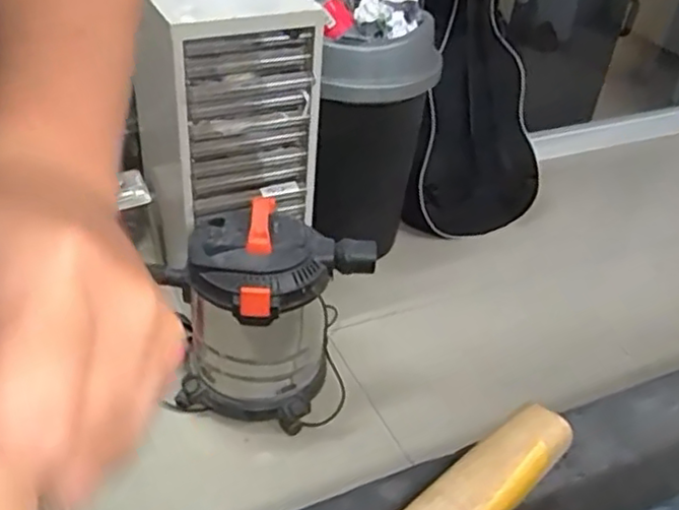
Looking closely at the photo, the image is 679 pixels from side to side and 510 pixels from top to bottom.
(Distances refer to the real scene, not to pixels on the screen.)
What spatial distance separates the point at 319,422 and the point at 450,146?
84.5 cm

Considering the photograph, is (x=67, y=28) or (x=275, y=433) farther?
(x=275, y=433)

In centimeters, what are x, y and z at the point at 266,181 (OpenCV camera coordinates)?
(-15.3, -15.0, 135.7)

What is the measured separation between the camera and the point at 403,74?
4.847 ft

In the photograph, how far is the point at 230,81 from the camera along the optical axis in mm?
1227

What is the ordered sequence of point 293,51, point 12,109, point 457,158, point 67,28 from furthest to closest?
point 457,158 > point 293,51 > point 67,28 > point 12,109

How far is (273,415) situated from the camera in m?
1.292

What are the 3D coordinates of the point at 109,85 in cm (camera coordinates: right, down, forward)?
(-11.1, -8.1, 31.2)

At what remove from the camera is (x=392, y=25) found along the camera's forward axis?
1.503 metres

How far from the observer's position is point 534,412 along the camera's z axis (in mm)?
381

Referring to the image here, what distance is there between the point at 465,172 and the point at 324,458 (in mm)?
881

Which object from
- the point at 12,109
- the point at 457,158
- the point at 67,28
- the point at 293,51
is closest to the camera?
the point at 12,109

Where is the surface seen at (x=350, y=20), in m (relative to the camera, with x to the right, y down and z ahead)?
(0.019, -0.515, 1.484)

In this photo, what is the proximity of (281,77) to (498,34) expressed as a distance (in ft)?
2.883

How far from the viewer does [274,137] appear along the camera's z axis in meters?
1.316

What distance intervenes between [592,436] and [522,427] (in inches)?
2.26

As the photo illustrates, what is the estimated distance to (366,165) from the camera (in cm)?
149.5

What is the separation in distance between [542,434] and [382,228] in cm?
123.7

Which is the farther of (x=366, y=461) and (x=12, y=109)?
(x=366, y=461)

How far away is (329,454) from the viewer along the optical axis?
1.304m

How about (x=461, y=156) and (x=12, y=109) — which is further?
(x=461, y=156)

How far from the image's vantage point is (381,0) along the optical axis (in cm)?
153.5

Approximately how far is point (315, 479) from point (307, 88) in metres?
0.739
